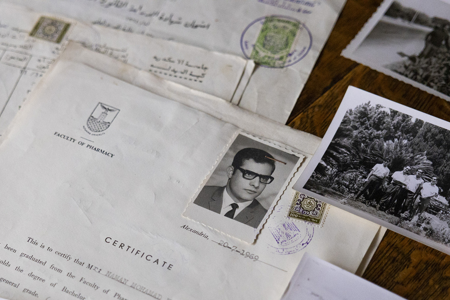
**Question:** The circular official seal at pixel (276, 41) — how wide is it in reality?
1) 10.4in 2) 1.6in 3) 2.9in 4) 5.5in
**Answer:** 2)

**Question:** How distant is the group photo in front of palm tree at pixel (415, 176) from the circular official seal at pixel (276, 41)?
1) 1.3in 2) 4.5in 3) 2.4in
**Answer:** 2)

